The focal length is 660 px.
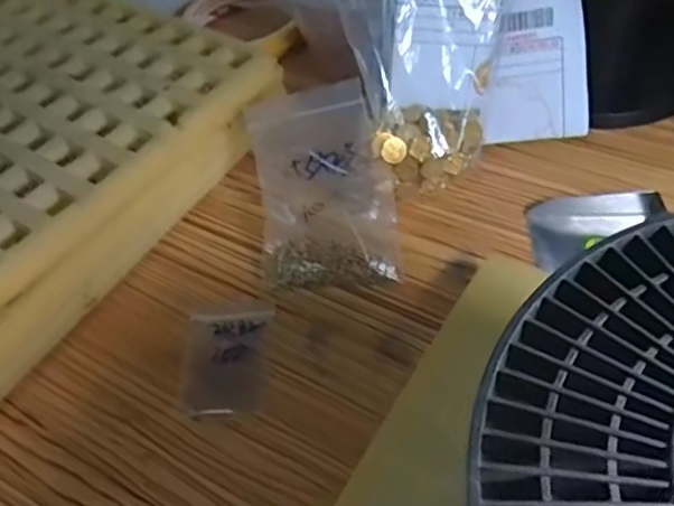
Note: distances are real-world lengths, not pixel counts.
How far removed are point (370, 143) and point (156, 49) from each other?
6.26 inches

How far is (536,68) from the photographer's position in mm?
342

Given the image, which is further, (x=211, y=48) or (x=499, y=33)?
(x=211, y=48)

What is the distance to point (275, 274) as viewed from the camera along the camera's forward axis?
0.326 m

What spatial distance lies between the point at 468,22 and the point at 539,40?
0.147 ft

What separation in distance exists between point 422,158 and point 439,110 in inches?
1.05

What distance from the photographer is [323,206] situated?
330 millimetres

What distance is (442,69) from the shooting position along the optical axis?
322 millimetres

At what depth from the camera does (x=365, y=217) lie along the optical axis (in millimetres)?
324

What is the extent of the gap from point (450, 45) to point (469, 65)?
0.049 ft

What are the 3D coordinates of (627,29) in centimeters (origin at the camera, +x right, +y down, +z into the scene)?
(16.4, -12.6, 37.1)

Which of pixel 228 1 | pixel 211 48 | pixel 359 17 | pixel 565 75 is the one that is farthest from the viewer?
pixel 228 1

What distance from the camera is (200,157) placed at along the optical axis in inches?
13.99

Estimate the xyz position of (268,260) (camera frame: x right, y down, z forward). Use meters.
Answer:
(-0.035, 0.004, 0.329)

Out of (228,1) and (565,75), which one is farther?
(228,1)

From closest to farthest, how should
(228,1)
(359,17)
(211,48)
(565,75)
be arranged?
1. (359,17)
2. (565,75)
3. (211,48)
4. (228,1)

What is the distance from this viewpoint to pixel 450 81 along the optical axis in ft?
1.065

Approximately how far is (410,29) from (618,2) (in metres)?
0.135

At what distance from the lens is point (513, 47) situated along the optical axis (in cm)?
33.9

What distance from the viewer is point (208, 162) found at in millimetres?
364

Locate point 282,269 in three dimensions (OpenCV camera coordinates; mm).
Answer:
(-27, 8, 326)

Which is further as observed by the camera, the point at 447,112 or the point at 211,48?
the point at 211,48
